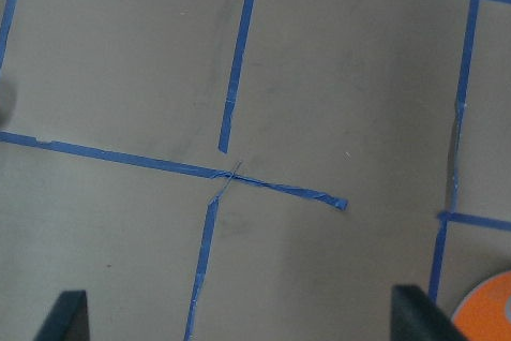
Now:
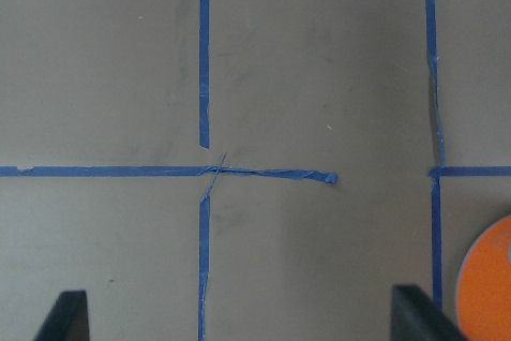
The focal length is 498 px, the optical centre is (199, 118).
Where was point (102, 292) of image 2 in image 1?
[98, 275]
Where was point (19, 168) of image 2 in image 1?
[38, 140]
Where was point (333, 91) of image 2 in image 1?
[358, 119]
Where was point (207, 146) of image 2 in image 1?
[224, 151]
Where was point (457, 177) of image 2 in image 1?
[465, 224]
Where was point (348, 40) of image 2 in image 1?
[381, 72]
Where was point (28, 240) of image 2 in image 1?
[34, 211]
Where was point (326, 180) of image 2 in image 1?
[335, 205]
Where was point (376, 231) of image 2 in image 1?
[376, 263]
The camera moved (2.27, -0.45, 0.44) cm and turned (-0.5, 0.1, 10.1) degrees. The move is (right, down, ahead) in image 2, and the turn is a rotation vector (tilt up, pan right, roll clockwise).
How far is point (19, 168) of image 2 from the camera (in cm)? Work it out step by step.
Match in image 1: (38, 140)
Lens distortion: small
With the camera's turn undone = (38, 140) rotated by (0.5, -0.1, -10.1) degrees = (43, 164)
Disparity in x = 43 - 19 = 24 px
Pixels from centre = 43 - 199 = -156 px
Depth = (focal length · move right - pixels from centre · move ahead) / disparity = (498 · 2.27 - (-156) · 0.44) / 24 = (1130.46 - (-68.64)) / 24 = 1199.1 / 24 = 50.0 cm
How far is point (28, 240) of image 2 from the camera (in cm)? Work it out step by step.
Match in image 1: (34, 211)
Lens distortion: small
With the camera's turn undone = (34, 211) rotated by (0.5, -0.1, -10.1) degrees = (52, 234)
Disparity in x = 52 - 28 = 24 px
Pixels from centre = 52 - 199 = -147 px
Depth = (focal length · move right - pixels from centre · move ahead) / disparity = (498 · 2.27 - (-147) · 0.44) / 24 = (1130.46 - (-64.68)) / 24 = 1195.14 / 24 = 49.8 cm
